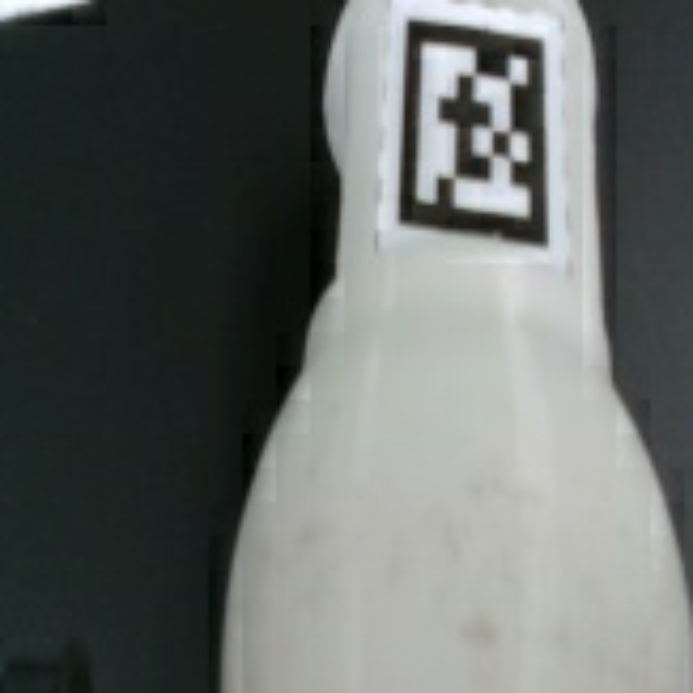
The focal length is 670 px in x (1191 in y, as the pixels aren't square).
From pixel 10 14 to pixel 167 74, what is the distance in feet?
0.113

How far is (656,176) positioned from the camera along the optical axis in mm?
138

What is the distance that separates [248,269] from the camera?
0.438 feet

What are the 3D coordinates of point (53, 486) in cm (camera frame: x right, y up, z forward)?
(-5.4, -1.5, 12.5)

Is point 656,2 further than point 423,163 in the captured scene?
Yes

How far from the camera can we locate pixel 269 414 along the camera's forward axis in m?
0.128

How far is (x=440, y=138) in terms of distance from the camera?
3.12 inches

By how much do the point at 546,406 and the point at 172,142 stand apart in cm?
9.1

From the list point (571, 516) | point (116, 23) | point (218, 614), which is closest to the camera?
point (571, 516)

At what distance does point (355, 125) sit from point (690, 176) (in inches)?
3.55

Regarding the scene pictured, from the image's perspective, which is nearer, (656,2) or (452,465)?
(452,465)

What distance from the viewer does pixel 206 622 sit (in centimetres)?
12.1

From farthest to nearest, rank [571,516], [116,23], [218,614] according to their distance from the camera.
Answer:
[116,23] > [218,614] > [571,516]

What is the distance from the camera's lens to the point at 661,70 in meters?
0.143

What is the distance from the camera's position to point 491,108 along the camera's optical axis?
8.6 cm

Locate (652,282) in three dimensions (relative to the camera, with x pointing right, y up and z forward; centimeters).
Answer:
(6.1, 0.7, 13.4)

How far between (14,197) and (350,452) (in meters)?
0.096

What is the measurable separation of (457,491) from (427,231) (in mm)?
17

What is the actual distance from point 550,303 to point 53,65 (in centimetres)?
11.3

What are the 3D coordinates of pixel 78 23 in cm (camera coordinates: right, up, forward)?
(-5.7, 3.8, 14.3)

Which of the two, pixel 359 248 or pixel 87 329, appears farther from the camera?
pixel 87 329

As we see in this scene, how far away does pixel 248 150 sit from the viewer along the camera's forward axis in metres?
0.138

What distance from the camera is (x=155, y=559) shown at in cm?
12.3
